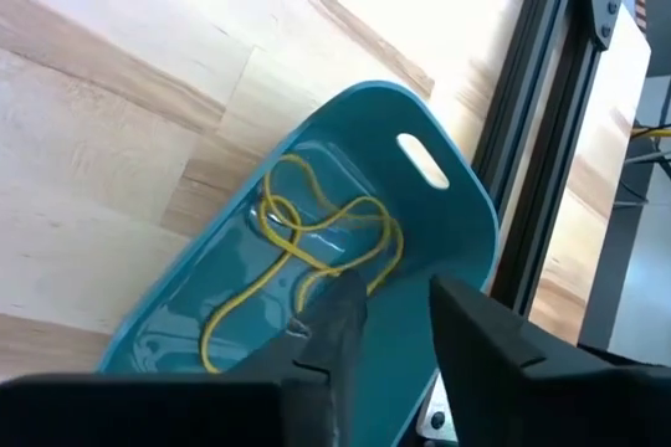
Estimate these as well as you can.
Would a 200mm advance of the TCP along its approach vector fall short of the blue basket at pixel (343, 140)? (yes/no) No
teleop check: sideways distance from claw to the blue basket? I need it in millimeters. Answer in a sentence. The left/right gap between the gripper fingers and the blue basket measures 20mm to the left.
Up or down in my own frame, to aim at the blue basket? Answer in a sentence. For the jaws to point directly at the blue basket, the camera frame direction is up.
